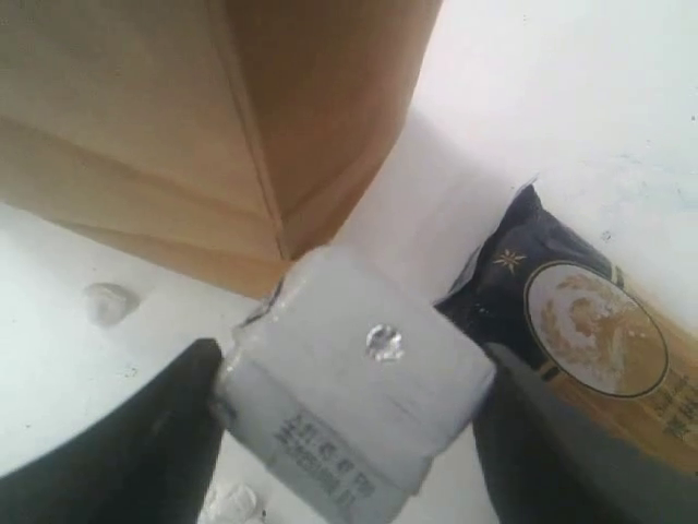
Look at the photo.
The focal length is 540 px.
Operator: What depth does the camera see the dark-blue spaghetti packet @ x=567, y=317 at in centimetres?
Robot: 25.6
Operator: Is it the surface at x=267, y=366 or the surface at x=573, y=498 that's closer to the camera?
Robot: surface at x=573, y=498
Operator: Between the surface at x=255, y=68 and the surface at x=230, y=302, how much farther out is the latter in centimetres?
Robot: 19.2
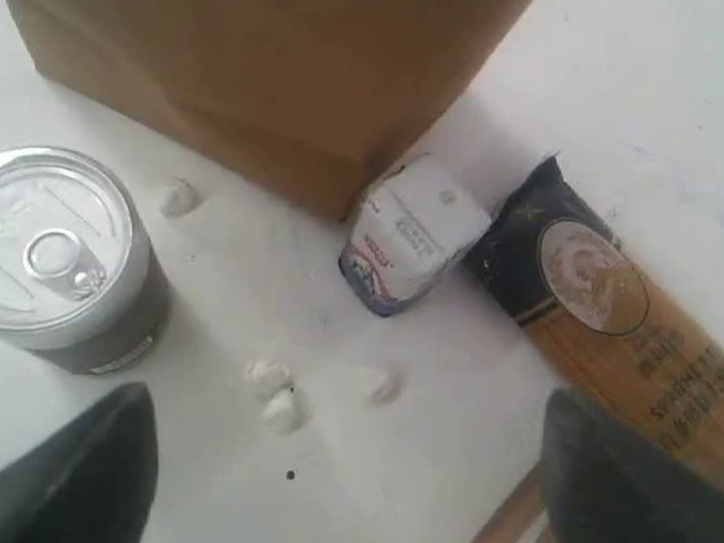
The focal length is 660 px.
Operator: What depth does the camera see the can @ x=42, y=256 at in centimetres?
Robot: 24.1
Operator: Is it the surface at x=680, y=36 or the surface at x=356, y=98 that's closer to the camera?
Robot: surface at x=356, y=98
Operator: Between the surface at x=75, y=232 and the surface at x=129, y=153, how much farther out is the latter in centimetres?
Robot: 14.1
